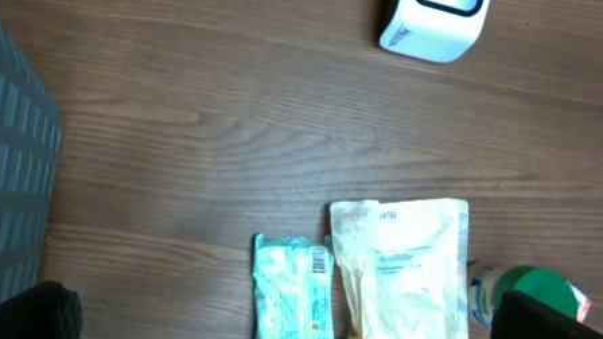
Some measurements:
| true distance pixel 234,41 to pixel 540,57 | 35.5 centimeters |
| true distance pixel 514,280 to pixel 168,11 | 41.1 centimeters |
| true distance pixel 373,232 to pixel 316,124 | 12.1 centimeters |
